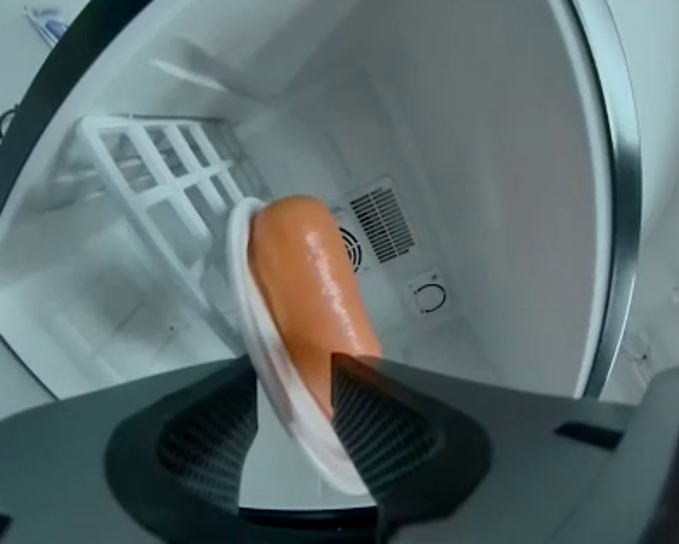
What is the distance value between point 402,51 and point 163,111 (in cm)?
16.9

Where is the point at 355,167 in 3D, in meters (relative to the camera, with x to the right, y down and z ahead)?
(0.020, -0.115, 0.275)

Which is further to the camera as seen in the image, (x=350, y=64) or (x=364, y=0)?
(x=350, y=64)

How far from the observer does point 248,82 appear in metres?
0.127

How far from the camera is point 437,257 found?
1.093ft

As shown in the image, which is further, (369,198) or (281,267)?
(369,198)

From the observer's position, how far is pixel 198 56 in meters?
0.069

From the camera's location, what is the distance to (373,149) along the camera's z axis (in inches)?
10.44

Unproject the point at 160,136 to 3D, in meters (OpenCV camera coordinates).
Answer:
(-0.092, -0.069, 0.104)

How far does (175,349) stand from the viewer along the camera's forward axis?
1.103 ft

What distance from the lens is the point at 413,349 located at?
1.230ft

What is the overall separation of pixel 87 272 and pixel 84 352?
0.097 m

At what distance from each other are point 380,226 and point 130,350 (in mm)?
349

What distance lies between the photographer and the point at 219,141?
159 millimetres

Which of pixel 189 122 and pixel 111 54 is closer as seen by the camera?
pixel 111 54

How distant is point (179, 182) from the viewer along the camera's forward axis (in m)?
0.102

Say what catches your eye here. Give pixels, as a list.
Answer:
- plate (248, 302)

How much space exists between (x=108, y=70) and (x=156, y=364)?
359mm
